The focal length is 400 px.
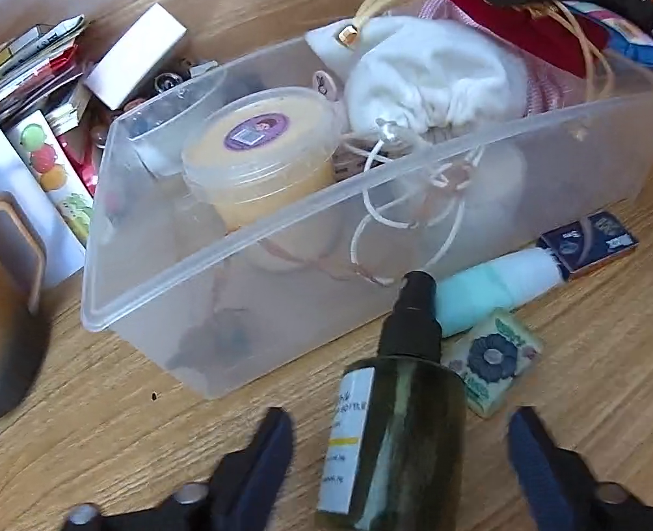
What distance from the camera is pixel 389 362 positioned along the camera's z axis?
10.7 centimetres

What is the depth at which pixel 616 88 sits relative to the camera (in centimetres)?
15.6

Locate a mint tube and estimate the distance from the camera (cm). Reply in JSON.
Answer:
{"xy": [487, 287], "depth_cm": 14.9}

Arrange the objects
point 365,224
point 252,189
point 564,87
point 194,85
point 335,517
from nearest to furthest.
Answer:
point 335,517 → point 365,224 → point 252,189 → point 564,87 → point 194,85

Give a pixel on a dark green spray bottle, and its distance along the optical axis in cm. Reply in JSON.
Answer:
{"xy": [402, 445], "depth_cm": 9.2}

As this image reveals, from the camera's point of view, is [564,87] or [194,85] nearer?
[564,87]

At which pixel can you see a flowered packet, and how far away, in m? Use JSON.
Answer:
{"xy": [493, 360], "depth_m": 0.130}

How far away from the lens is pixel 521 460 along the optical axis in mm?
89

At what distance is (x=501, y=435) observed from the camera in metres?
0.12

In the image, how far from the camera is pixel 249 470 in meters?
0.08

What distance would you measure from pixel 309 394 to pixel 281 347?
0.02 meters

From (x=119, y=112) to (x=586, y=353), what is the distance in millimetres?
305

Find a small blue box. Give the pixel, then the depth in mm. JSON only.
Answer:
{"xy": [590, 239], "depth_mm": 162}

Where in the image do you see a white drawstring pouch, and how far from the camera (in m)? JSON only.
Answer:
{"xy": [432, 73], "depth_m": 0.146}

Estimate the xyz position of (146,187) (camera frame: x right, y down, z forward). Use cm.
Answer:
(-10.9, -4.8, 21.9)

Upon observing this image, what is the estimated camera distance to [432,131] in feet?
0.51

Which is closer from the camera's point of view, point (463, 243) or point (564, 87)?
point (463, 243)

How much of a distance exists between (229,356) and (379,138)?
4.14 inches

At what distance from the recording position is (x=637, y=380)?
4.70 inches

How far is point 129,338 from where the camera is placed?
0.11 meters

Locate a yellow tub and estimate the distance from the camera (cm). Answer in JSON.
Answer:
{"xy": [260, 151], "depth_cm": 15.0}

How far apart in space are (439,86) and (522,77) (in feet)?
0.13

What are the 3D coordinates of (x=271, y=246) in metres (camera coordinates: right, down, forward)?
(-0.015, -0.005, 0.112)
